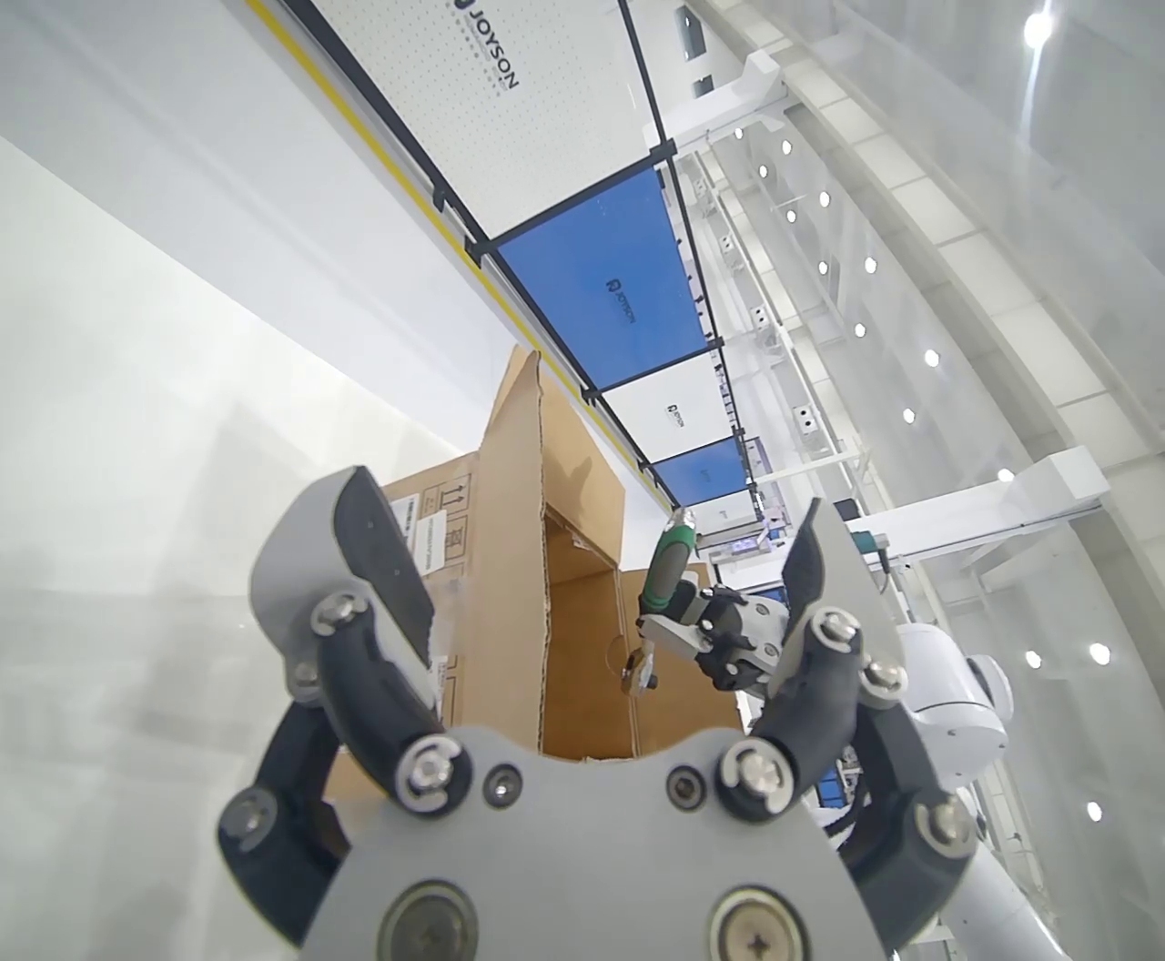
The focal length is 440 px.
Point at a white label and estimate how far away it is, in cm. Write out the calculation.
Pixel: (430, 529)
Edges: (428, 574), (431, 515)
Apparent span = √((431 - 428)² + (574 - 515)²) = 59 px
Actual span ≈ 4.7 cm
Depth = focal length · actual span / apparent span = 440 · 4.7 / 59 = 35.1 cm
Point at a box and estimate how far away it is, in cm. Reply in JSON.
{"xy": [528, 585], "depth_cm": 20.5}
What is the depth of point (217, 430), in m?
0.322
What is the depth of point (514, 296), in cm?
266.3
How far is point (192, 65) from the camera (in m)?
1.026
